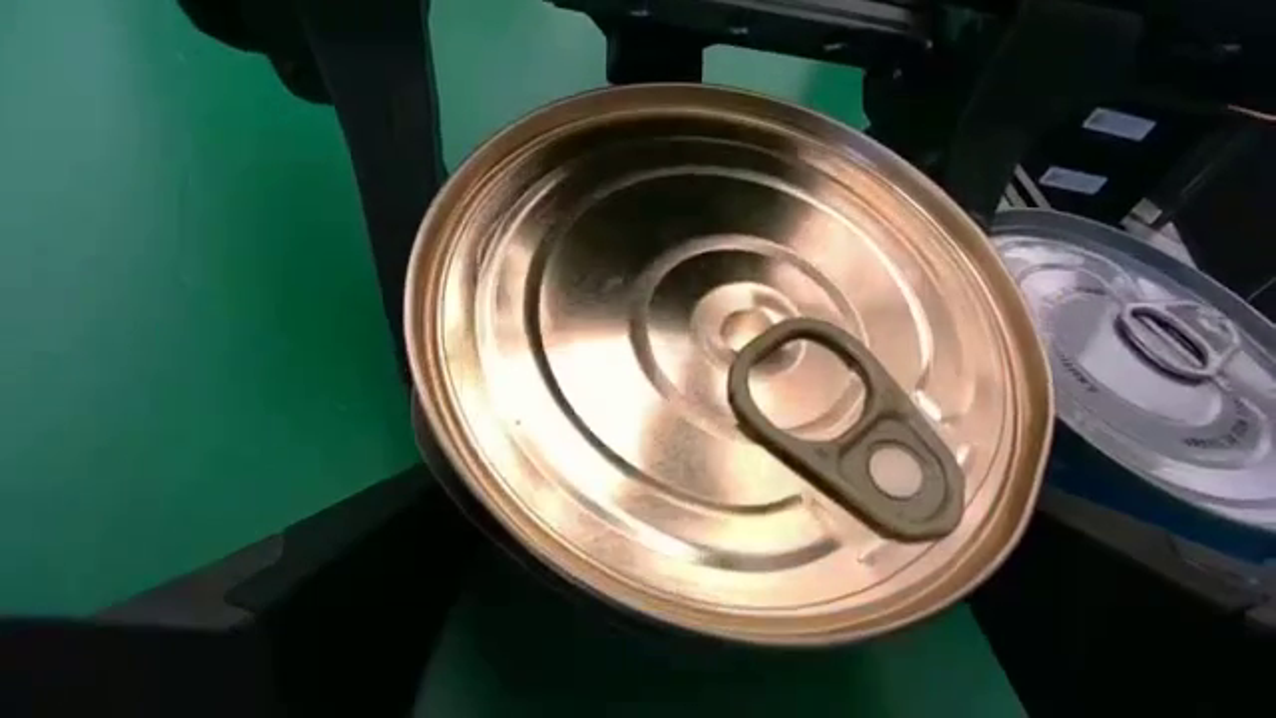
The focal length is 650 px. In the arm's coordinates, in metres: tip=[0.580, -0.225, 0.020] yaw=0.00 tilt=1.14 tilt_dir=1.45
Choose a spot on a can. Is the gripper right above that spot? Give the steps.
Can: pixel (728, 359)
Going straight down, the gripper lands at: (703, 478)
Offset right in the image: about -0.008 m (measured in the arm's xy plane; from this camera angle, the point appears right of the landing spot)
Offset up in the image: about -0.006 m (measured in the arm's xy plane; from this camera angle, the point appears above the landing spot)
Image right, in the arm's axes = (cos(yaw), sin(yaw)) = (cos(0.00), sin(0.00)) = (1.000, 0.000)
Image up, in the arm's axes = (-sin(yaw), cos(yaw)) = (0.000, 1.000)
Move = offset right * image right + offset up * image up = -0.008 * (1.000, 0.000) + (-0.006) * (0.000, 1.000) = (-0.008, -0.006) m
Goal = tip + move = (0.580, -0.225) + (-0.008, -0.006) = (0.572, -0.231) m
Length of the move = sqrt((-0.008)^2 + (-0.006)^2) = 0.010 m
Lined up (within 0.02 m)? 0.010 < 0.02, so yes
